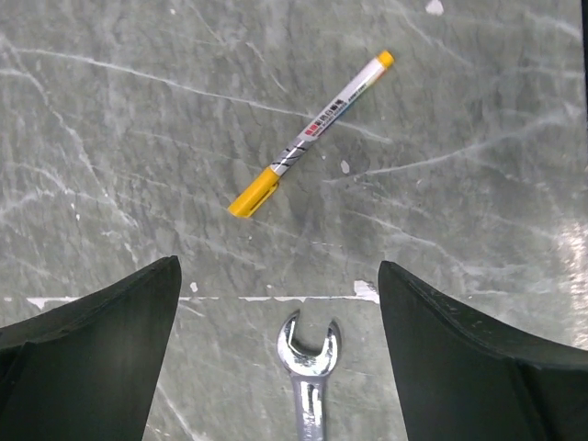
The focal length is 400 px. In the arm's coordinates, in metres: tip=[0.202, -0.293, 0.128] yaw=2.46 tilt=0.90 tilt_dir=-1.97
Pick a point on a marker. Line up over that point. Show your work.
Marker: at (251, 199)
Going straight down, the gripper lands at: (346, 245)
Offset right in the picture ≈ -0.062 m
Offset up in the picture ≈ 0.029 m
Picture right, in the arm's axes = (cos(yaw), sin(yaw)) = (cos(2.46), sin(2.46)) = (-0.777, 0.630)
Picture up, in the arm's axes = (-sin(yaw), cos(yaw)) = (-0.630, -0.777)
Move = offset right × picture right + offset up × picture up = -0.062 × (-0.777, 0.630) + 0.029 × (-0.630, -0.777) = (0.030, -0.062) m
Goal = tip + move = (0.202, -0.293) + (0.030, -0.062) = (0.232, -0.355) m
Distance to move = √(0.030² + (-0.062)²) = 0.069 m
Already lined up (within 0.02 m)? 0.069 ≥ 0.02, so no
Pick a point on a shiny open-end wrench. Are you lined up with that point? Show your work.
Shiny open-end wrench: at (308, 363)
Going straight down, the gripper lands at: (346, 245)
Offset right in the picture ≈ -0.024 m
Offset up in the picture ≈ -0.079 m
Picture right, in the arm's axes = (cos(yaw), sin(yaw)) = (cos(2.46), sin(2.46)) = (-0.777, 0.630)
Picture up, in the arm's axes = (-sin(yaw), cos(yaw)) = (-0.630, -0.777)
Move = offset right × picture right + offset up × picture up = -0.024 × (-0.777, 0.630) + (-0.079) × (-0.630, -0.777) = (0.068, 0.046) m
Goal = tip + move = (0.202, -0.293) + (0.068, 0.046) = (0.270, -0.247) m
Distance to move = √(0.068² + 0.046²) = 0.082 m
Lined up (within 0.02 m)? 0.082 ≥ 0.02, so no
